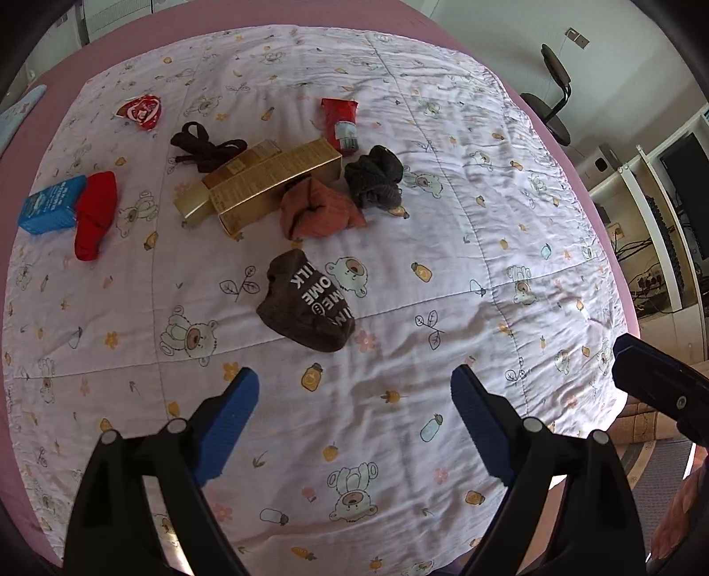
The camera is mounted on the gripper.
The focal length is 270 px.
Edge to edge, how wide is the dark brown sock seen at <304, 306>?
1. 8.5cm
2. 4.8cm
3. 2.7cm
1. 8.5cm
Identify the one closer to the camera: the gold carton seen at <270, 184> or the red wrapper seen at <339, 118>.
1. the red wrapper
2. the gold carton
2. the gold carton
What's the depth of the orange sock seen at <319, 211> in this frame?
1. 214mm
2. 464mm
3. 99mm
1. 214mm
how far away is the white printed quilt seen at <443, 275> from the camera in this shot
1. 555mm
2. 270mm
2. 270mm
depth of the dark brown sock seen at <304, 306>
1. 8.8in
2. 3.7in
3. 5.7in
1. 8.8in
